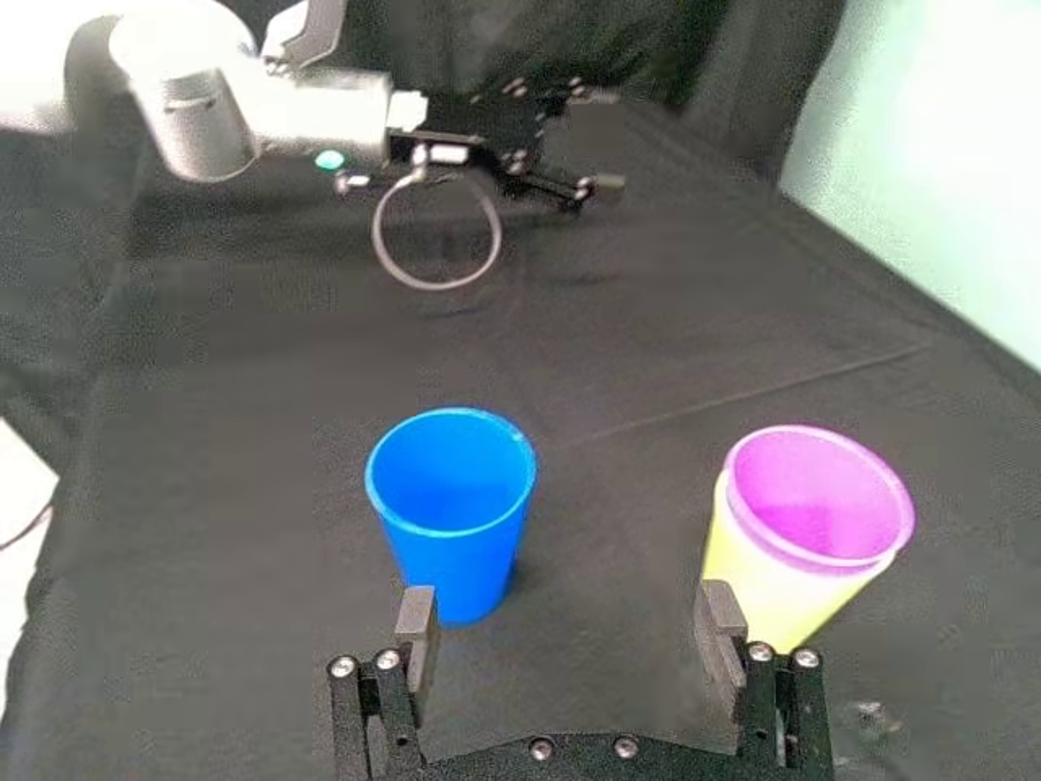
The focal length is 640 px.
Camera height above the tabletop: 26.8 cm
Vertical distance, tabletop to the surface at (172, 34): 16.9 cm
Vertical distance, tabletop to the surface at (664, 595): 0.0 cm
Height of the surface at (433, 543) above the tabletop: 7.7 cm
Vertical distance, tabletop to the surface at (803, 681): 14.1 cm
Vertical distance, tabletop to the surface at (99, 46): 15.8 cm
